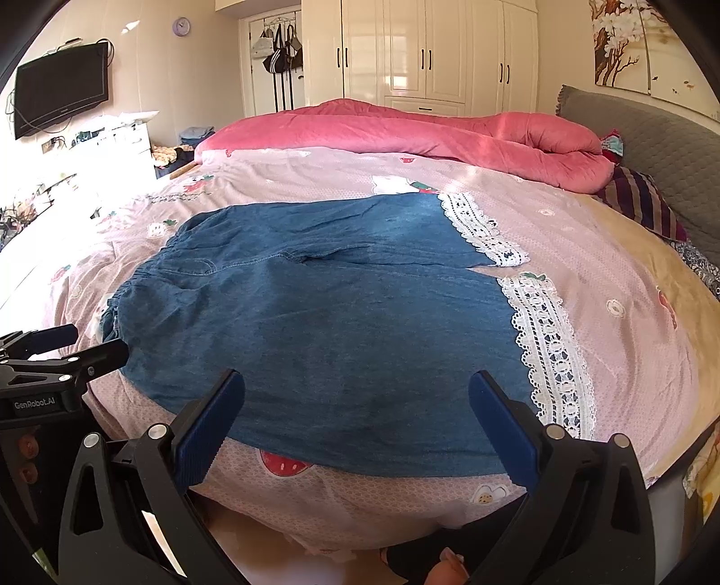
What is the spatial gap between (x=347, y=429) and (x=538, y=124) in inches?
46.61

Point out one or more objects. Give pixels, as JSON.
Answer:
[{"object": "lace hem", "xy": [549, 351]}]

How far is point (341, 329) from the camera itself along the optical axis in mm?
220

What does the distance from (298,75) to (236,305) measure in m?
3.473

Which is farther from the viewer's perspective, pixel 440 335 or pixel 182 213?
pixel 182 213

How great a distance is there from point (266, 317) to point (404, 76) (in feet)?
9.125

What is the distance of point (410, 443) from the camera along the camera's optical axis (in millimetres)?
160

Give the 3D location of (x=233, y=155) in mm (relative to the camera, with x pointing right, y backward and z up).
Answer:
(-411, -762, 470)

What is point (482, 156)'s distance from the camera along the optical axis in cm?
65.7

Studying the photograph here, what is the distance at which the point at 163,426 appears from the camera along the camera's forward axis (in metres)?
0.061

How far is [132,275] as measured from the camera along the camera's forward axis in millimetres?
279

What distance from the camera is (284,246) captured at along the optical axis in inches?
12.39

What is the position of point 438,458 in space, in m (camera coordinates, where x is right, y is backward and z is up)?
(0.053, -0.153, -0.106)

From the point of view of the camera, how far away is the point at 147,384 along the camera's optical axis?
17.5cm

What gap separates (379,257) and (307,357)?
141 mm

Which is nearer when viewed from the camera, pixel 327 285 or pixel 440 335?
pixel 440 335

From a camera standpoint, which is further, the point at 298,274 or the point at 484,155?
the point at 484,155

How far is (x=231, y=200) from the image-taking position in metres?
0.485
